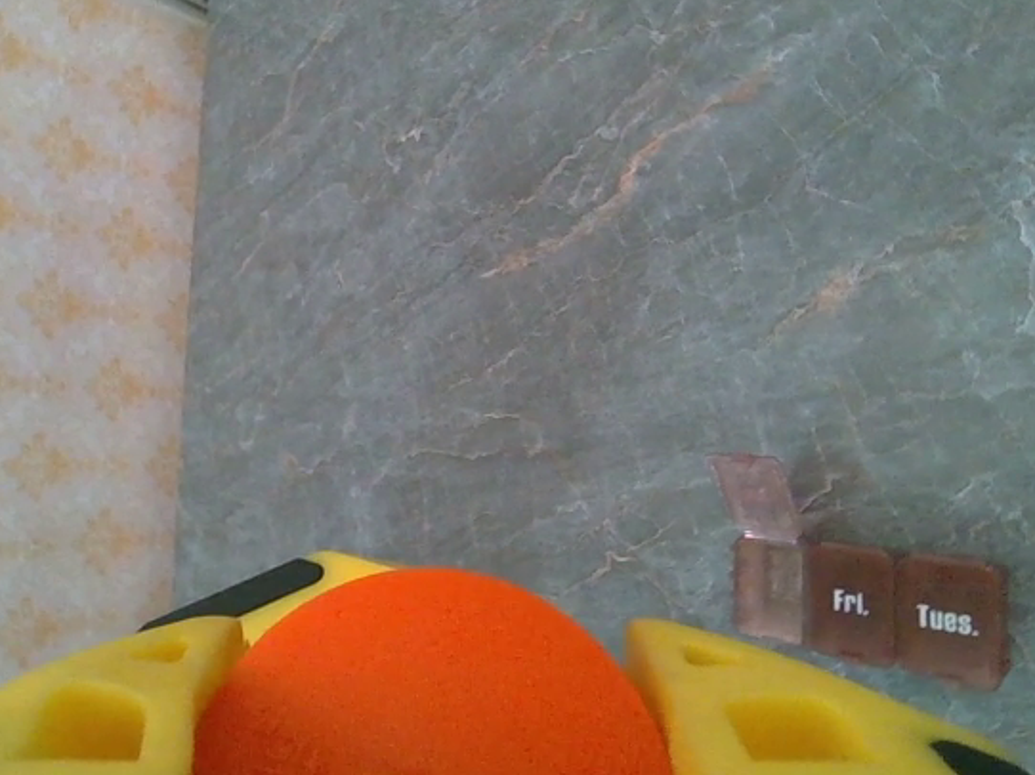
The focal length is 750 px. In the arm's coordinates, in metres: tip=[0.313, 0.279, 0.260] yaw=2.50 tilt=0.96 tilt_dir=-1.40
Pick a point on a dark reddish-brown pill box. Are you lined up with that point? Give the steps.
Dark reddish-brown pill box: at (951, 596)
Where the gripper would land if lowered straight down: (446, 656)
Gap right in the image ≈ 0.006 m
Gap up in the image ≈ -0.014 m (measured parallel to the ground, though from here the point appears above the landing spot)
Image right, in the arm's axes = (cos(yaw), sin(yaw)) = (cos(2.50), sin(2.50)) = (-0.801, 0.598)
Image up, in the arm's axes = (-sin(yaw), cos(yaw)) = (-0.598, -0.801)
Move = gap right * image right + gap up * image up = 0.006 * (-0.801, 0.598) + (-0.014) * (-0.598, -0.801) = (0.004, 0.015) m
New position = tip + move = (0.313, 0.279) + (0.004, 0.015) = (0.317, 0.294) m
Distance to move = sqrt(0.004^2 + 0.015^2) = 0.016 m
Lined up (within 0.02 m)? 0.016 < 0.02, so yes
